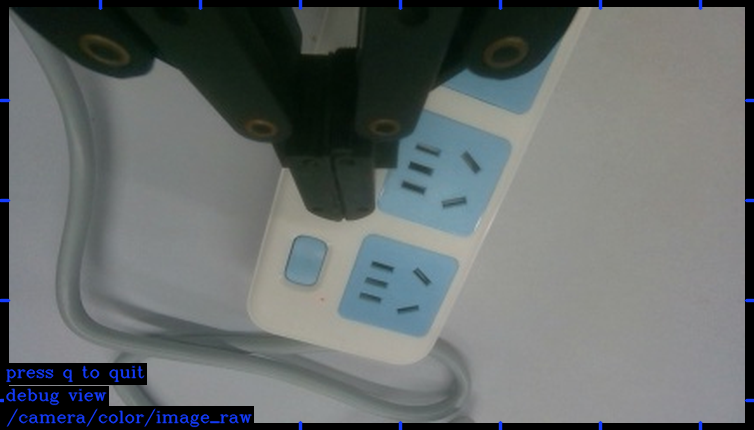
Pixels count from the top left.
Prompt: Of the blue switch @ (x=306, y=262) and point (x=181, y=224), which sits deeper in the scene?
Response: point (x=181, y=224)

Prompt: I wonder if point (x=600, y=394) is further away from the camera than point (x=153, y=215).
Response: yes

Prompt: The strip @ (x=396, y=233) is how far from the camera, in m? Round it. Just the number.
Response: 0.12

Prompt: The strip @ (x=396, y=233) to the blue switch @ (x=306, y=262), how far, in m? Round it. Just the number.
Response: 0.03

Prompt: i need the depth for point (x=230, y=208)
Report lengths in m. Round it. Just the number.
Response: 0.15

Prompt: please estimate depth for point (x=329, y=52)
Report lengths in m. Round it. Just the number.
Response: 0.08

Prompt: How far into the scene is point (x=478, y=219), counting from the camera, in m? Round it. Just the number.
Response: 0.12

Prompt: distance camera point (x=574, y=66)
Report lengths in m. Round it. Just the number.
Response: 0.14

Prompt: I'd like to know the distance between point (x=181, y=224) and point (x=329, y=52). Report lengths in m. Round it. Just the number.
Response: 0.10

